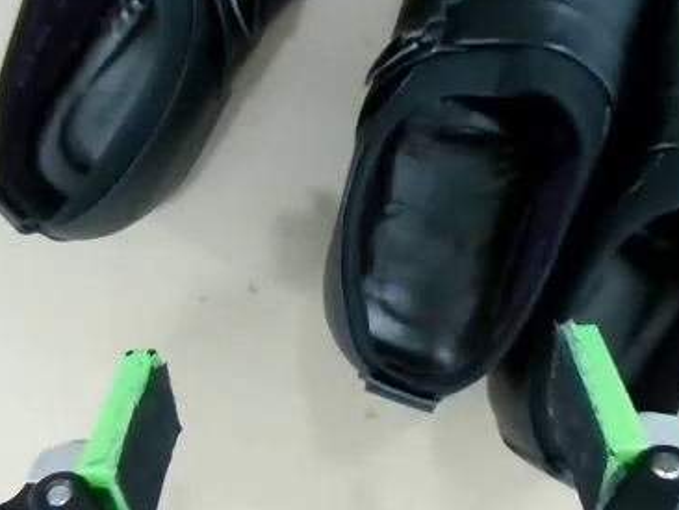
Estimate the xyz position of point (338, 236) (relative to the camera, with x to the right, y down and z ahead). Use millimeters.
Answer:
(0, -6, 214)

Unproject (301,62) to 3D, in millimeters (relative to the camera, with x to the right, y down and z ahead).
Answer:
(-17, -82, 281)

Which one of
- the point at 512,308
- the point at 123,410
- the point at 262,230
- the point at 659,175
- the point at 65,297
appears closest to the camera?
the point at 123,410

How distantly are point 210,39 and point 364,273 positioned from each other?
0.094 metres

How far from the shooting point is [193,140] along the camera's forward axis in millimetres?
256

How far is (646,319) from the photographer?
8.99 inches

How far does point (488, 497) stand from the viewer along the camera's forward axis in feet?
1.050

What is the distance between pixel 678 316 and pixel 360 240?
0.118 m

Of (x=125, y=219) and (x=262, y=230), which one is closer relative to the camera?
(x=125, y=219)

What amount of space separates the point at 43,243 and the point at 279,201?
12.6cm

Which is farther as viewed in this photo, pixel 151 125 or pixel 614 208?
pixel 151 125

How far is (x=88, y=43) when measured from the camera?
248 mm

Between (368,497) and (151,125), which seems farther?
(368,497)

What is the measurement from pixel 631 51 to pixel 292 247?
0.166 metres

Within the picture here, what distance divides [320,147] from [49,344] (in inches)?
7.00

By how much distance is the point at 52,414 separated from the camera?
13.47 inches

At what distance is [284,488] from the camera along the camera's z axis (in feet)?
1.092

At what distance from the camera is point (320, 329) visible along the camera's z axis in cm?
30.9

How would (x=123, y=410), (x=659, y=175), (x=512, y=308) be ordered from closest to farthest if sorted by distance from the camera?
(x=123, y=410) → (x=659, y=175) → (x=512, y=308)

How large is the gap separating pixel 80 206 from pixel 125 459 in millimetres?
134

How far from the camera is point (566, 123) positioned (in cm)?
18.8

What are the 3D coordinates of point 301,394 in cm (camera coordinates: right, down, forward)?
(-1.8, 6.7, 31.9)

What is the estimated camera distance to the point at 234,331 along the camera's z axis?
0.315m
